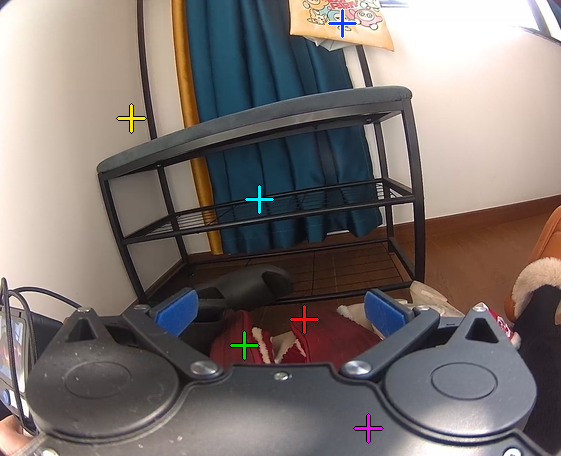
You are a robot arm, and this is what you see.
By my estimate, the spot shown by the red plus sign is 477 mm from the camera.
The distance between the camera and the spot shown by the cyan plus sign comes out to 868 mm.
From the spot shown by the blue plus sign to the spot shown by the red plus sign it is 785 mm.
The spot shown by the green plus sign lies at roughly 383 mm from the camera.
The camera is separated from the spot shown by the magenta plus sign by 37 mm.
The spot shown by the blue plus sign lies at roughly 566 mm from the camera.
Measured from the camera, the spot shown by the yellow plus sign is 747 mm away.
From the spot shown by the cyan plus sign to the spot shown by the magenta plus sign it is 848 mm.
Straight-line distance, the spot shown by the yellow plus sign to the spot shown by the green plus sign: 826 mm.
